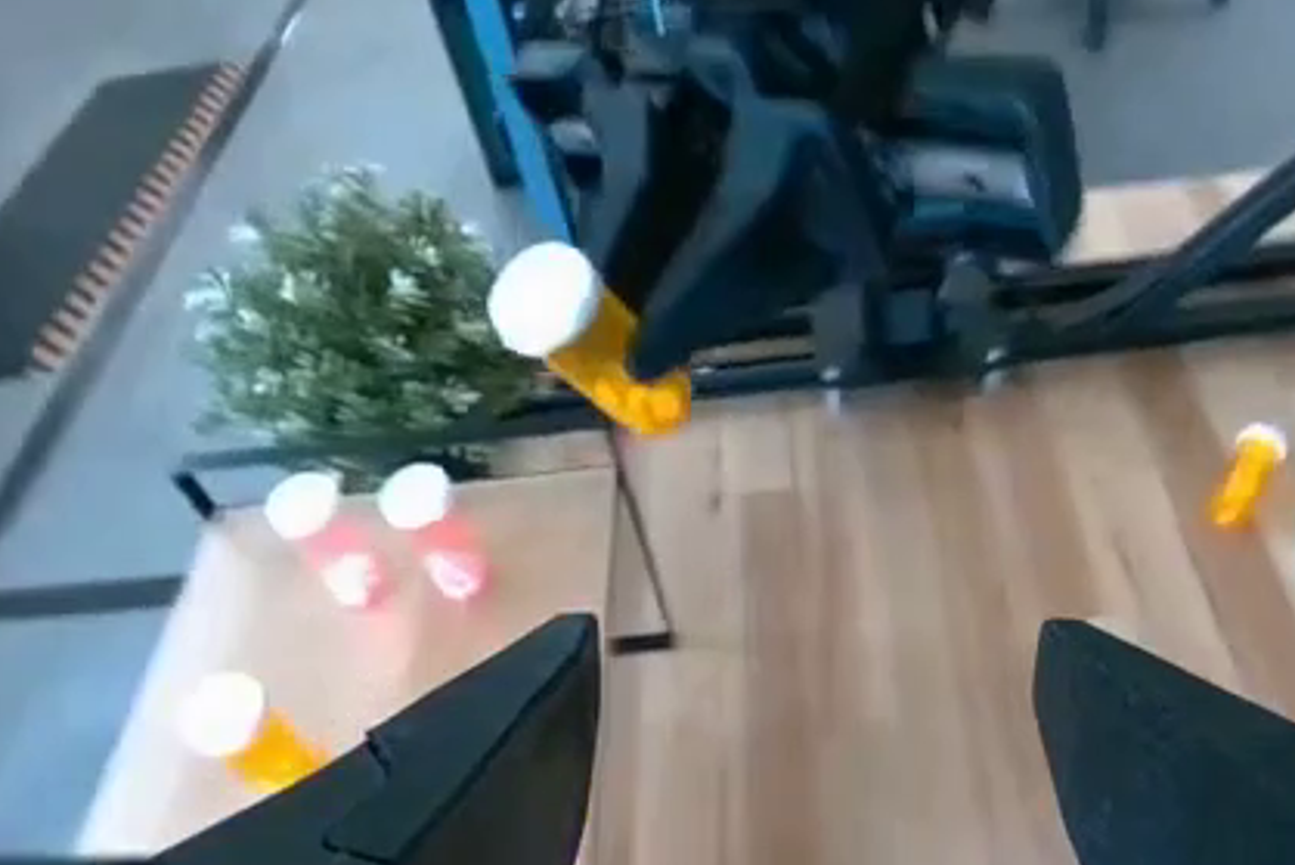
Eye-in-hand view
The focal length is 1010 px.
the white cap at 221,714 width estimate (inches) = 1.1
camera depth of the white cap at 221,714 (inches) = 12.9
